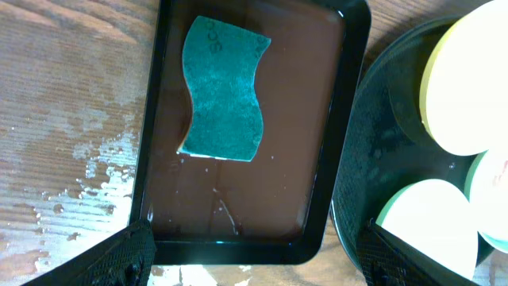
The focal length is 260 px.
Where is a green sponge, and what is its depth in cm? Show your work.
Location: (225, 48)
Edges: (217, 157), (228, 24)
Span in the image = √((228 − 217)² + (157 − 24)²) = 133 px
Real span ≈ 11.3 cm
Depth = focal length × real span / span in the image = 260 × 11.3 / 133 = 22.1 cm
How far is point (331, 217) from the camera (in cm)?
30.8
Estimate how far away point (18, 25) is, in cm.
19.8
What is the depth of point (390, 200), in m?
0.313
